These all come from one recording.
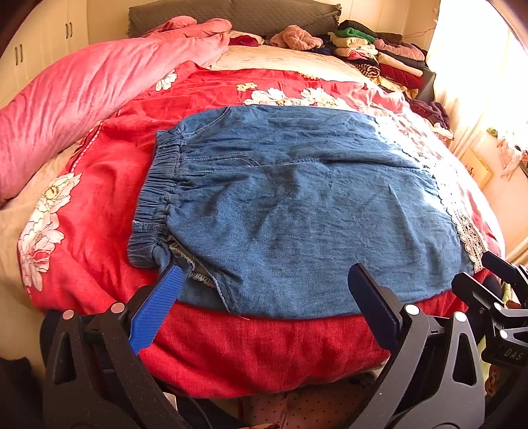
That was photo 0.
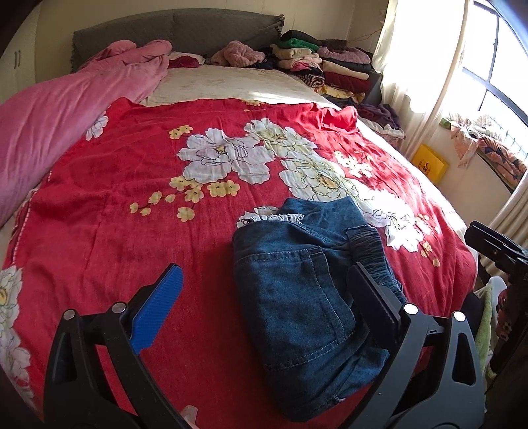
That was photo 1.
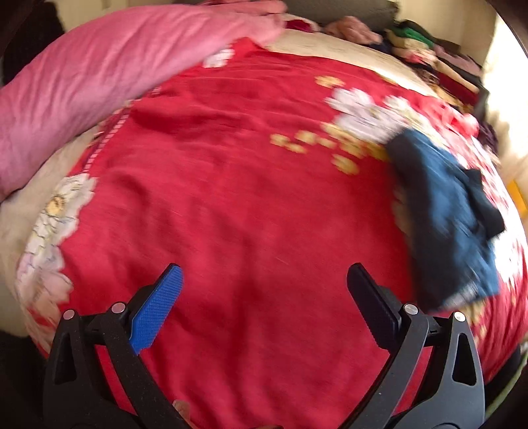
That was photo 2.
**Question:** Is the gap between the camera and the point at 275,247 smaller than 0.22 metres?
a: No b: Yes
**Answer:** b

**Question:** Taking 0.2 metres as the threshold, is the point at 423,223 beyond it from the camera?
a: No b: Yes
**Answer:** a

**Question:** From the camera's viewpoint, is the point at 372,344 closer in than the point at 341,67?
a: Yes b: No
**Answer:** a

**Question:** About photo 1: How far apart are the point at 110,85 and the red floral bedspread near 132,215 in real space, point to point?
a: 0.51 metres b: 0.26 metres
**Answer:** a

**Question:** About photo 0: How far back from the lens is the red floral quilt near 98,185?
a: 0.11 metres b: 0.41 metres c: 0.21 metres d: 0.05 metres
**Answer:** c

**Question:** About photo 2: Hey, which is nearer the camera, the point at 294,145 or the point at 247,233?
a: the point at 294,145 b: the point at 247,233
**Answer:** b

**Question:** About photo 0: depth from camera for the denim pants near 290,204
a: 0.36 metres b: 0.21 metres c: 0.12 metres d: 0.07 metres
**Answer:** b

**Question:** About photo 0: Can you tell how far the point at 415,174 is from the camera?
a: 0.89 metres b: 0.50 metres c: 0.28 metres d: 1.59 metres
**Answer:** c

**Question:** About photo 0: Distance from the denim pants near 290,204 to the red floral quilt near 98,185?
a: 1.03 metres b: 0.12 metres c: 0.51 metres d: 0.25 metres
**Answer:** d

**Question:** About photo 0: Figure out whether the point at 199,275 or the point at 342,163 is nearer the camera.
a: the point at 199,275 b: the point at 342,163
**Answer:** a

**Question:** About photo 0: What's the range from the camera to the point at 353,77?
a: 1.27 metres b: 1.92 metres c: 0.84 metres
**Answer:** c

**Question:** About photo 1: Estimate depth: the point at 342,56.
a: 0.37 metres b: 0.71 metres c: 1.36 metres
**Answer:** c

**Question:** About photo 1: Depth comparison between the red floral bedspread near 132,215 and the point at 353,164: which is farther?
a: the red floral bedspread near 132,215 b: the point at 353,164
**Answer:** b

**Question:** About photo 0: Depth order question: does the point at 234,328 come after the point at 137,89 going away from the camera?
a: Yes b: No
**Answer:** b

